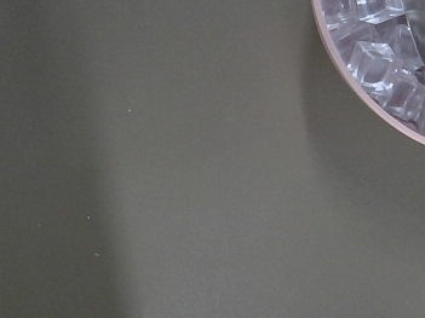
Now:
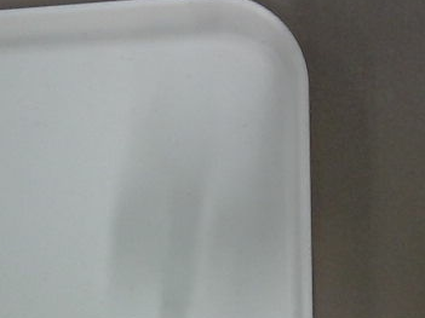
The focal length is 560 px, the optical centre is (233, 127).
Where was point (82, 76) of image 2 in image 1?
out of view
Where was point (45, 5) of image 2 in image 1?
out of view
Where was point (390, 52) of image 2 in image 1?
out of view
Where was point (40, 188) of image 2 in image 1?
out of view
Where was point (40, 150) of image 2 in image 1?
out of view
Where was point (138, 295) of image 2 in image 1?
out of view
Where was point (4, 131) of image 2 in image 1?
out of view
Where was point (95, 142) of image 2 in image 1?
out of view
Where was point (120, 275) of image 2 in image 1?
out of view
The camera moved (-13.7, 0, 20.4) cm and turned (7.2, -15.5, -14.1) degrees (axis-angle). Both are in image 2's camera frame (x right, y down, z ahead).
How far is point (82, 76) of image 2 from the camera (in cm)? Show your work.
Same point in image 1: out of view, so can't triangulate
Estimated depth ≈ 21.6 cm
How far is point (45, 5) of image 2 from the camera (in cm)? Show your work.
Same point in image 1: out of view, so can't triangulate
Estimated depth ≈ 22.6 cm
